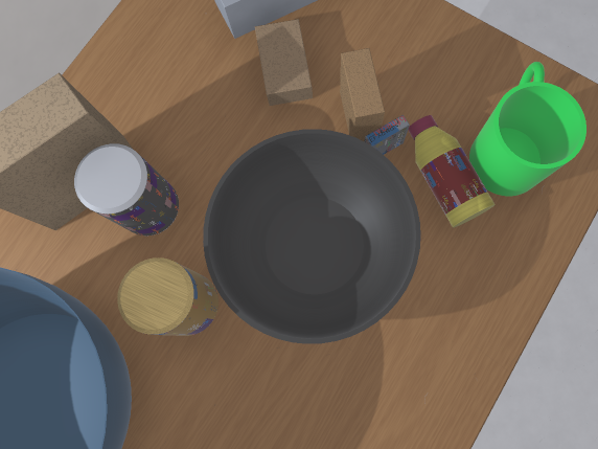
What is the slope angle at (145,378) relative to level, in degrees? approx. 0 deg
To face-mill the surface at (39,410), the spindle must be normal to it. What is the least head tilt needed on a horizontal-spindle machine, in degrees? approx. 90 deg
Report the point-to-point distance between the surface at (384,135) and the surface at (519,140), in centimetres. approx. 16.8 centimeters
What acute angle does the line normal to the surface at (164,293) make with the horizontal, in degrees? approx. 90 deg
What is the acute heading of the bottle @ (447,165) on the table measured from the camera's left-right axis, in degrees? approx. 64 deg
